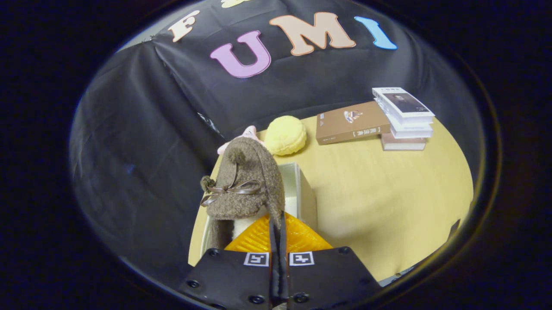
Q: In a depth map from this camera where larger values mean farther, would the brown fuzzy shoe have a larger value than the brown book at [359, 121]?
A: no
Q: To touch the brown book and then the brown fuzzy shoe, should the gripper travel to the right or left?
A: left
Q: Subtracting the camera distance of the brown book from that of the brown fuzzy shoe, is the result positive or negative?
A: negative
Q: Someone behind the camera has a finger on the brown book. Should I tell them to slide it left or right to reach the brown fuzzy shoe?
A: left
